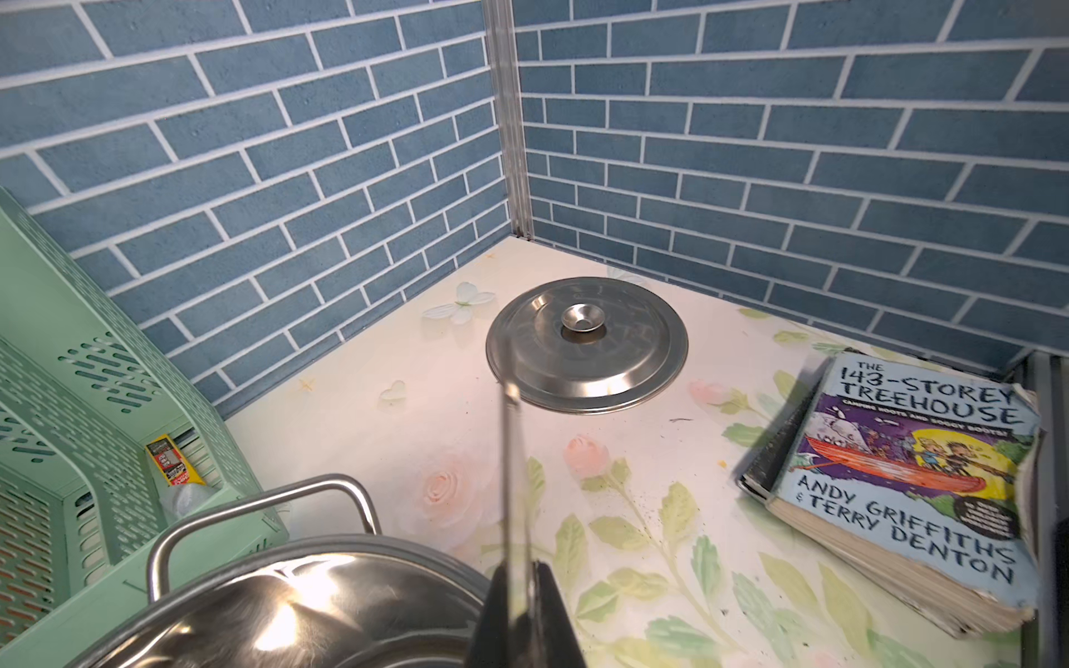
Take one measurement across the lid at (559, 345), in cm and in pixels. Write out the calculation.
True size ≈ 25.6 cm
Opposite edges: (486, 345), (687, 345)
Size in the image = 687 - 486 = 201 px
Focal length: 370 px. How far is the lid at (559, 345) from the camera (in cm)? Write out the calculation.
Depth = focal length * true size / size in the image = 370 * 25.6 / 201 = 47.1 cm
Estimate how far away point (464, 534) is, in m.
0.339
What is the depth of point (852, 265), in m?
0.457
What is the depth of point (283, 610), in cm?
18.0
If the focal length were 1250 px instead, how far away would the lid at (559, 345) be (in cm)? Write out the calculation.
Depth = focal length * true size / size in the image = 1250 * 25.6 / 201 = 159.2 cm
